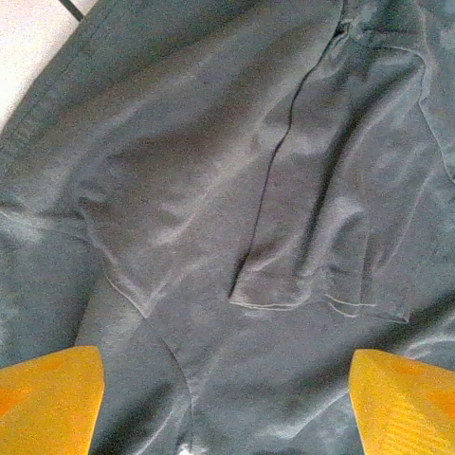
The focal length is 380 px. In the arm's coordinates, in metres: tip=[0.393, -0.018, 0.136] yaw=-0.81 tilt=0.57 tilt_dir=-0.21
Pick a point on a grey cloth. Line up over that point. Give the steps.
Grey cloth: pixel (234, 193)
Going straight down, the gripper lands at: (117, 261)
Error right in the picture ≈ 0.071 m
Error up in the picture ≈ 0.034 m
Picture right, in the arm's axes = (cos(yaw), sin(yaw)) = (cos(-0.81), sin(-0.81)) = (0.689, -0.724)
Picture up, in the arm's axes = (-sin(yaw), cos(yaw)) = (0.724, 0.689)
Move = error right · picture right + error up · picture up = 0.071 · (0.689, -0.724) + 0.034 · (0.724, 0.689) = (0.074, -0.028) m
New position = tip + move = (0.393, -0.018) + (0.074, -0.028) = (0.467, -0.046) m
Length of the move = √(0.074² + (-0.028)²) = 0.079 m
Lined up before moving (within 0.02 m)? 0.079 ≥ 0.02, so no
